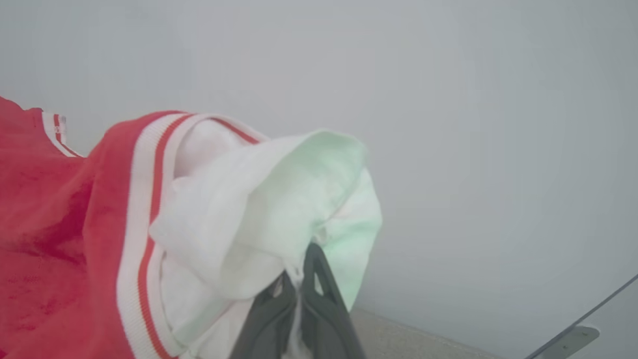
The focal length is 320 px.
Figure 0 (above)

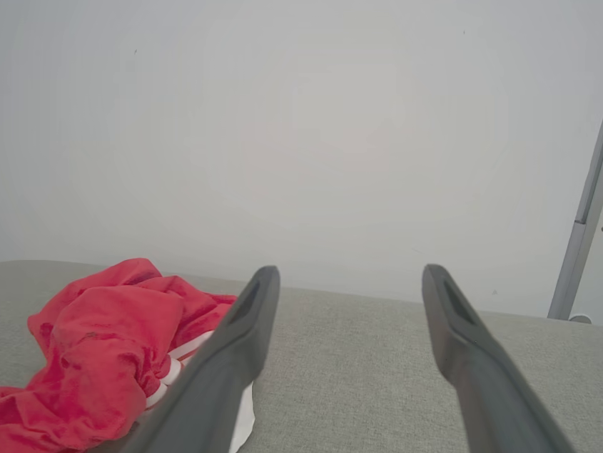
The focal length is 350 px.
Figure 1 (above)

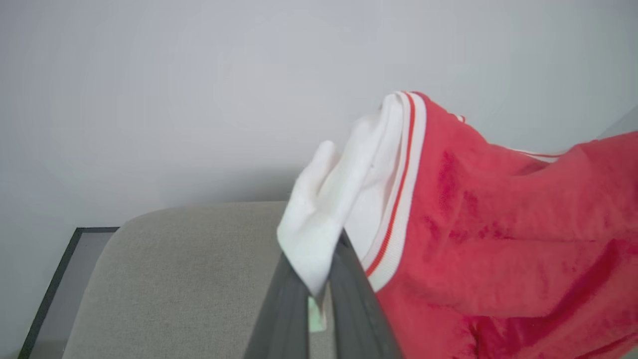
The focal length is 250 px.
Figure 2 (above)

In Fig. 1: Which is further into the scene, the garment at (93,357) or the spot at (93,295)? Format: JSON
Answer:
{"estimate": "spot at (93,295)"}
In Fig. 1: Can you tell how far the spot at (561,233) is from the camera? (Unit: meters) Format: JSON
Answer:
{"estimate_m": 0.527}
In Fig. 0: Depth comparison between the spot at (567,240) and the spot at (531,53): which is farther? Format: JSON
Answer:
{"estimate": "spot at (567,240)"}
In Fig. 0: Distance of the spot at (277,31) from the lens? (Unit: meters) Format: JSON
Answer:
{"estimate_m": 0.302}
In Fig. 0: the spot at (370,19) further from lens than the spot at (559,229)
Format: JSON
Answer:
{"estimate": false}
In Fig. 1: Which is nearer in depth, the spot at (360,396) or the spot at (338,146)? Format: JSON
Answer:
{"estimate": "spot at (360,396)"}
